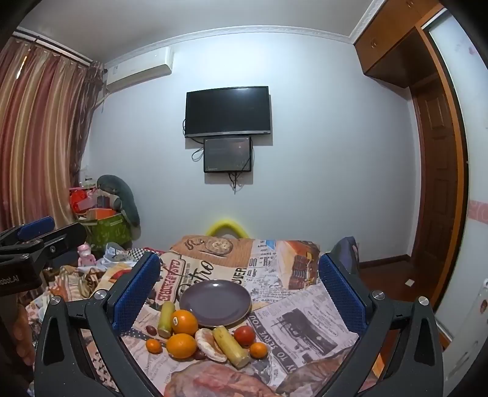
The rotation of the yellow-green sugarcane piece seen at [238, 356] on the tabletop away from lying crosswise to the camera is 52°.
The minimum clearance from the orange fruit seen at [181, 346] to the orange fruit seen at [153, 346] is 16 millimeters.
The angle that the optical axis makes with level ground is 10°.
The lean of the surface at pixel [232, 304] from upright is 80°.
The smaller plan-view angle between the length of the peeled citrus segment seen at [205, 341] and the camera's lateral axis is 62°.
